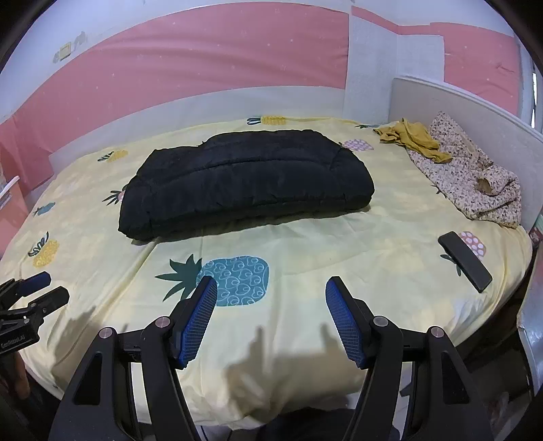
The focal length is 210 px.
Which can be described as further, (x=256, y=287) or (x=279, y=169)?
(x=279, y=169)

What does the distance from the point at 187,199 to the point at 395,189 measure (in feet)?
1.555

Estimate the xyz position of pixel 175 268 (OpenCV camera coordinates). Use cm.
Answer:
(-14.7, 6.2, 28.9)

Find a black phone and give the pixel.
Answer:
(465, 261)

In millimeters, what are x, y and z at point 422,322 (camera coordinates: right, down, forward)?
(189, 120, 198)

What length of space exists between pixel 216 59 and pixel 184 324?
3.132 ft

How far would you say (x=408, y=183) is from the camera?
0.496 meters

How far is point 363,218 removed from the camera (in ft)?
1.197

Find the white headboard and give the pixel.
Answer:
(475, 105)

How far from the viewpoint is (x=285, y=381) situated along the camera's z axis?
16.8 cm

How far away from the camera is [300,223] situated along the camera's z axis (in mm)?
357

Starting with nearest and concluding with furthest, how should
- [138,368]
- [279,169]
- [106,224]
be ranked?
[138,368], [279,169], [106,224]

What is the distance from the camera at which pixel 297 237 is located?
1.089 feet

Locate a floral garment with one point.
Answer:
[472,176]

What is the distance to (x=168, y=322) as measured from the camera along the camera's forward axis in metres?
0.072

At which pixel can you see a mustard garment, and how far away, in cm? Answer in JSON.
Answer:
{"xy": [414, 137], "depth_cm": 61.1}

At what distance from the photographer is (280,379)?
0.171 meters

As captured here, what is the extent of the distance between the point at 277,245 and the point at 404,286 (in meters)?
0.200

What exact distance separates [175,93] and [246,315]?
0.915 m

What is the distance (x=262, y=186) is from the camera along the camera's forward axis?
1.051ft

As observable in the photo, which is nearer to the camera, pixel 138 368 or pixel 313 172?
pixel 138 368
